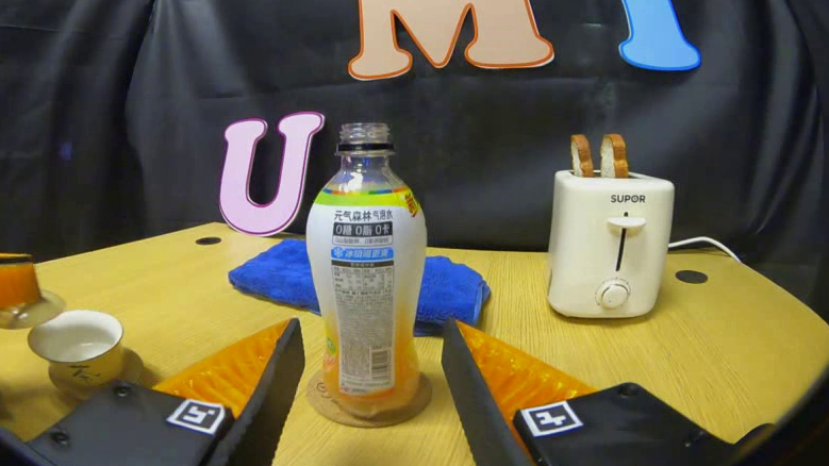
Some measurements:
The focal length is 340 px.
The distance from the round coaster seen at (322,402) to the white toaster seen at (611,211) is 12.6 inches.
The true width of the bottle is 2.2 inches.
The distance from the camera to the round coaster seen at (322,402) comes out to 7.9 inches.
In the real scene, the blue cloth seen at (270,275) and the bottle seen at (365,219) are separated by 12.7 inches, point to point.
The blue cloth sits 16.4 inches from the camera.
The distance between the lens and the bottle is 6.0 inches.
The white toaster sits 10.8 inches from the camera.
